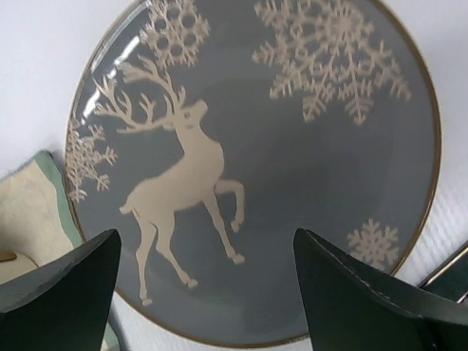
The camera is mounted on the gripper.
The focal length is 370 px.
Prompt: In the camera view, which horizontal direction from the grey plate at (255, 104) is the gripper in?
Response: left

Prompt: Does 4 centimetres of forward motion overshoot the grey plate at (255, 104), in terms of where the gripper's fingertips end up? Reply YES or NO.
Response: NO

